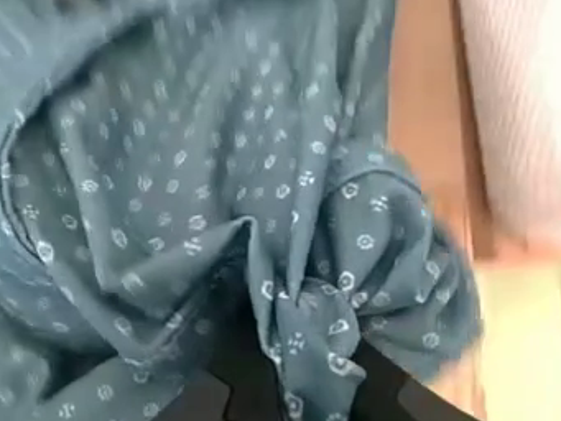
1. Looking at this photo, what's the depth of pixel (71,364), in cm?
15.9
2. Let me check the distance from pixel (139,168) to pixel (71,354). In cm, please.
6.2
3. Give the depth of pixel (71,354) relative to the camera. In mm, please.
158
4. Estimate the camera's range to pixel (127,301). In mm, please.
120
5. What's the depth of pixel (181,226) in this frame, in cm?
13.9
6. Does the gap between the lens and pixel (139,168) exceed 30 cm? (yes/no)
No
